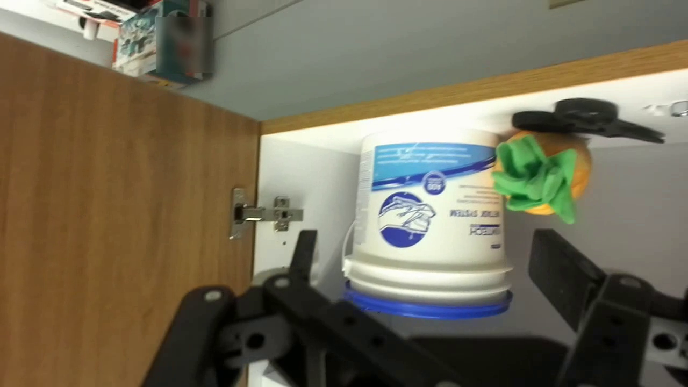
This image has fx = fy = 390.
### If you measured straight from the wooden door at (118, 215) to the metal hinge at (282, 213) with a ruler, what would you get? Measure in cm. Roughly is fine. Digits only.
20

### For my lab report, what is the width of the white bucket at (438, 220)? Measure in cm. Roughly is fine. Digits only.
17

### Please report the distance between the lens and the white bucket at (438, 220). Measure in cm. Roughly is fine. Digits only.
39

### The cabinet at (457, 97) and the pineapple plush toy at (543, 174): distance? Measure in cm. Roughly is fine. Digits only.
9

